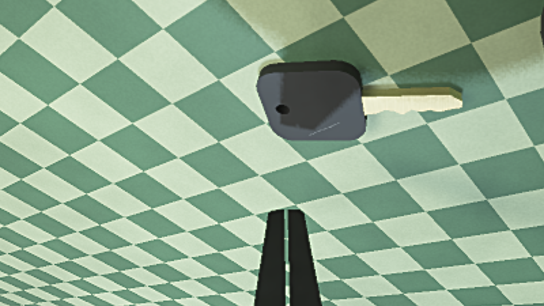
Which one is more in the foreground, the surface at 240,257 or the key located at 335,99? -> the key located at 335,99
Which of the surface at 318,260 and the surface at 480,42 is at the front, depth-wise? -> the surface at 480,42
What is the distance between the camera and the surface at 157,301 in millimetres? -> 307 mm
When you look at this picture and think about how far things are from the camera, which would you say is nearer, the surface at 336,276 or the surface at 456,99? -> the surface at 456,99
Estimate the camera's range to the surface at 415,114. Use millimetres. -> 127 mm
